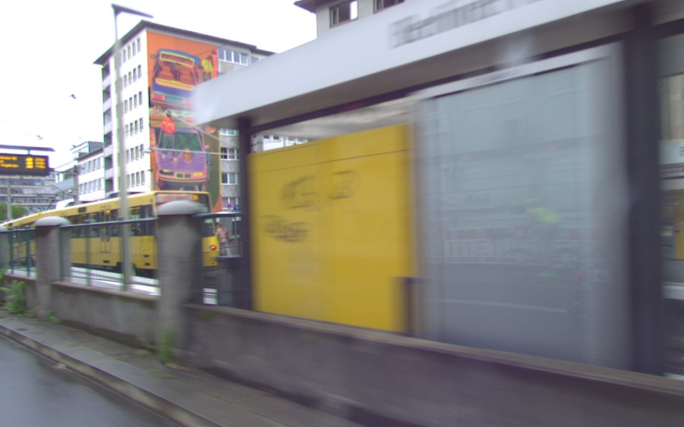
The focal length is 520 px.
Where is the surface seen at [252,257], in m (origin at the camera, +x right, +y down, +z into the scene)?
(-0.87, 0.43, 5.26)

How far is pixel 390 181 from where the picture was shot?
3.95 m

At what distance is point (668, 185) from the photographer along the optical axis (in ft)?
8.22

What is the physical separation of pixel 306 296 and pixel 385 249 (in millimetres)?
12923

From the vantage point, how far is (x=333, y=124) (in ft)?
19.0

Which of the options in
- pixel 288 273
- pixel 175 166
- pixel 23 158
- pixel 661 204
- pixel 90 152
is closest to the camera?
pixel 661 204

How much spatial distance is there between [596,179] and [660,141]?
0.37 m

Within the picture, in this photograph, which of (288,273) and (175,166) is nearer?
(288,273)

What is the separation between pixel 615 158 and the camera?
261 cm

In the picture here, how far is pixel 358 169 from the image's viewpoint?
4.21 metres

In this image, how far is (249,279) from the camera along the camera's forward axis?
5.26m

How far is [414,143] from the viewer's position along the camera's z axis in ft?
12.7

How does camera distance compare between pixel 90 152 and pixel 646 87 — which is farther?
pixel 90 152

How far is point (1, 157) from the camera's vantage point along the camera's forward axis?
14.2m

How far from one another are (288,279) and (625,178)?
3096 millimetres

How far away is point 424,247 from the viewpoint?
3591 mm

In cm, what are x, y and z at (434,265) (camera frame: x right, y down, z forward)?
(70, 38, 387)

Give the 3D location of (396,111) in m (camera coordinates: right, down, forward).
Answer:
(0.55, -0.98, 5.12)

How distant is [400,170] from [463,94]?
79 cm

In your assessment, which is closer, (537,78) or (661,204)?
(661,204)

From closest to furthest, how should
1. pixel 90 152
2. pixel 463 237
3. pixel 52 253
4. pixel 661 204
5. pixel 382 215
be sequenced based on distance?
pixel 661 204 < pixel 463 237 < pixel 382 215 < pixel 52 253 < pixel 90 152

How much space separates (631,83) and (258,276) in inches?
147

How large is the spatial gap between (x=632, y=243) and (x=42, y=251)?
344 inches
